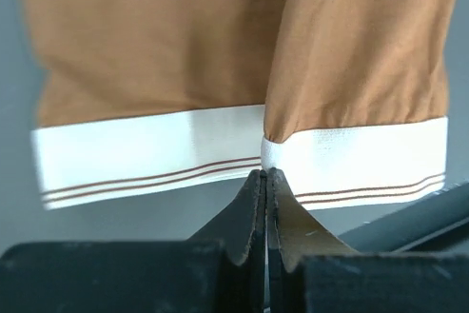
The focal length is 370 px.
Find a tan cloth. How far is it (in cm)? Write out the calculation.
Location: (180, 16)
Edge pixels: (38, 54), (441, 54)
Apparent size = 441 - 38 = 403 px
Real size ≈ 20.6 cm
Depth = focal length × real size / apparent size = 370 × 20.6 / 403 = 18.9 cm
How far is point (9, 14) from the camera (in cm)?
15.2
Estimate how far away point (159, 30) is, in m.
0.173
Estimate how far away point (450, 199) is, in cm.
25.2
